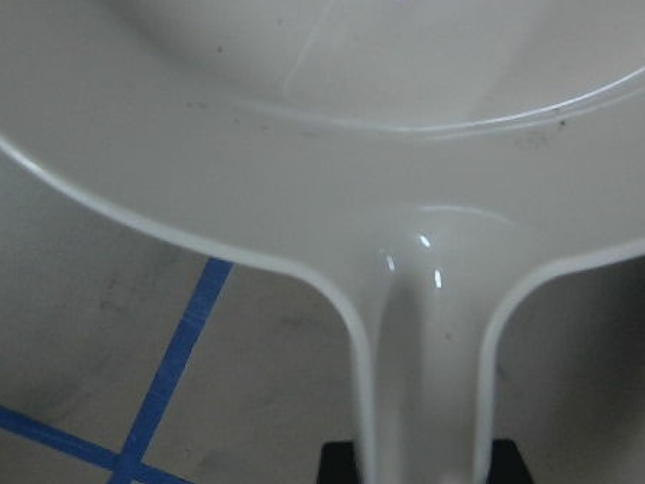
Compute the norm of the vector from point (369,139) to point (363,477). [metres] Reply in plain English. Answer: About 0.082 metres.
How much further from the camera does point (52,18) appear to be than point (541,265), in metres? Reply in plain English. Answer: by 0.025 metres
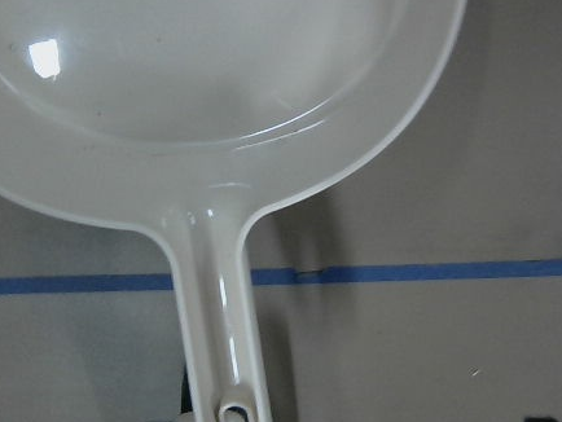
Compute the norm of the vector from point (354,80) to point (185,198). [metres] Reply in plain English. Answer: About 0.088 metres.
